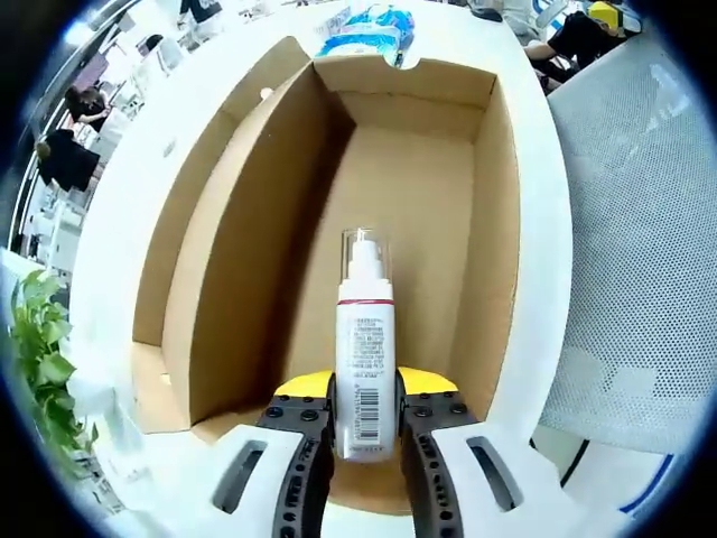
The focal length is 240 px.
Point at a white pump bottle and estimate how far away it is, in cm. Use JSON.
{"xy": [364, 356], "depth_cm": 9.9}
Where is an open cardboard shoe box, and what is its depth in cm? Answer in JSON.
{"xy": [499, 202], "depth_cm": 12.3}
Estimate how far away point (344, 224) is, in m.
0.202
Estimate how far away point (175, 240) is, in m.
0.198
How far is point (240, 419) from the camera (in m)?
0.123
